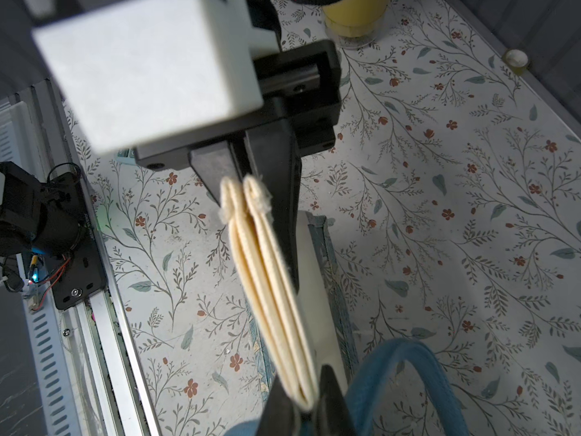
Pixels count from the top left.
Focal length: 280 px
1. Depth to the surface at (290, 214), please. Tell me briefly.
The distance from the camera to the surface at (290, 214) is 4.9in.
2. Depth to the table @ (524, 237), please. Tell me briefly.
The distance from the camera to the table @ (524, 237) is 14.2in.
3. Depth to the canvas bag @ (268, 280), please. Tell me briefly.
The distance from the camera to the canvas bag @ (268, 280) is 3.1in.
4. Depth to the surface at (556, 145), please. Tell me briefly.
The distance from the camera to the surface at (556, 145) is 15.4in.
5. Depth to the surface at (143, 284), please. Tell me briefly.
The distance from the camera to the surface at (143, 284) is 16.1in.
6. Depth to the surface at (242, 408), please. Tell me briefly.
The distance from the camera to the surface at (242, 408) is 13.6in.
